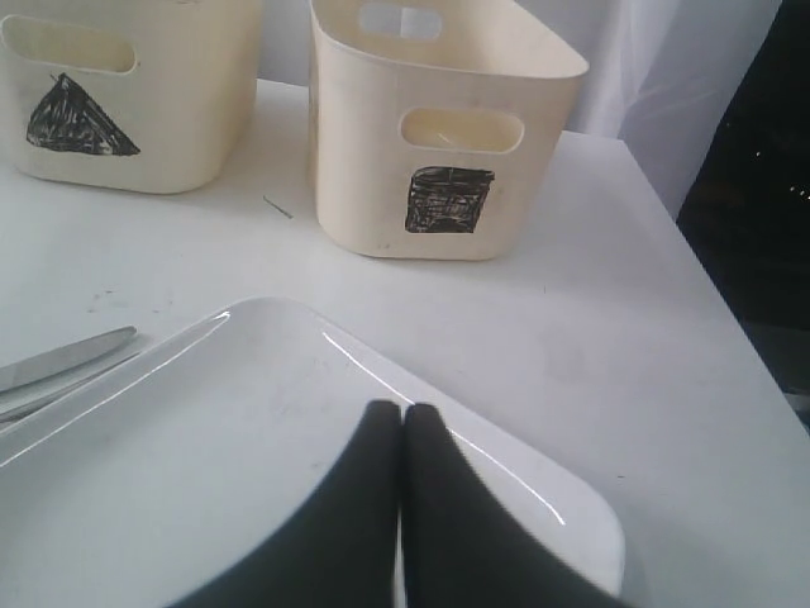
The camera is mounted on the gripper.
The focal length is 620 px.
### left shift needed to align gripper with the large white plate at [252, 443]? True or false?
True

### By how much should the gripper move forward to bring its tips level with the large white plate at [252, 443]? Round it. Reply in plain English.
Along where the gripper points, the separation between its tips and the large white plate at [252, 443] is 6 in.

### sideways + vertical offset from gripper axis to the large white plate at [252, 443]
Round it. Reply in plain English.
The sideways and vertical offset from the gripper's axis to the large white plate at [252, 443] is 3 in to the left and 4 in down.

